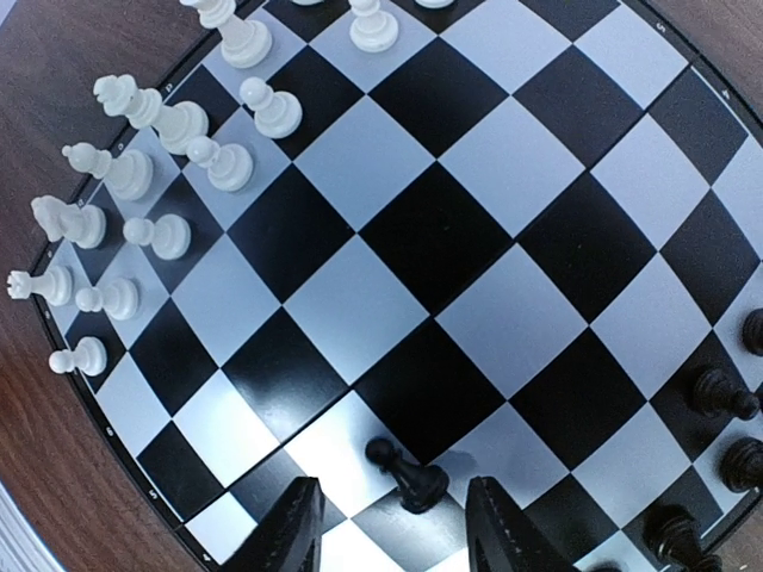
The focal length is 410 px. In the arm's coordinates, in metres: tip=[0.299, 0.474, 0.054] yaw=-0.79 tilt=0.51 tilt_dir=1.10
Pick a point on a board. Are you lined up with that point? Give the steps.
Board: at (491, 262)
Going straight down, the gripper lands at: (403, 476)
Offset right in the image ≈ 0.025 m
Offset up in the image ≈ 0.061 m
Image right, in the arm's axes = (cos(yaw), sin(yaw)) = (cos(-0.79), sin(-0.79)) = (0.704, -0.710)
Image up, in the arm's axes = (-sin(yaw), cos(yaw)) = (0.710, 0.704)
Move = offset right · image right + offset up · image up = 0.025 · (0.704, -0.710) + 0.061 · (0.710, 0.704) = (0.061, 0.025) m
New position = tip + move = (0.299, 0.474) + (0.061, 0.025) = (0.360, 0.499) m
Distance to move = √(0.061² + 0.025²) = 0.066 m
Lined up (within 0.02 m)? 0.066 ≥ 0.02, so no
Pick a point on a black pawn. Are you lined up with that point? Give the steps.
Black pawn: at (422, 485)
Going straight down, the gripper lands at: (403, 476)
Offset right in the image ≈ 0.006 m
Offset up in the image ≈ -0.003 m
Image right, in the arm's axes = (cos(yaw), sin(yaw)) = (cos(-0.79), sin(-0.79)) = (0.704, -0.710)
Image up, in the arm's axes = (-sin(yaw), cos(yaw)) = (0.710, 0.704)
Move = offset right · image right + offset up · image up = 0.006 · (0.704, -0.710) + (-0.003) · (0.710, 0.704) = (0.002, -0.006) m
New position = tip + move = (0.299, 0.474) + (0.002, -0.006) = (0.301, 0.468) m
Distance to move = √(0.002² + (-0.006)²) = 0.006 m
Lined up (within 0.02 m)? 0.006 < 0.02, so yes
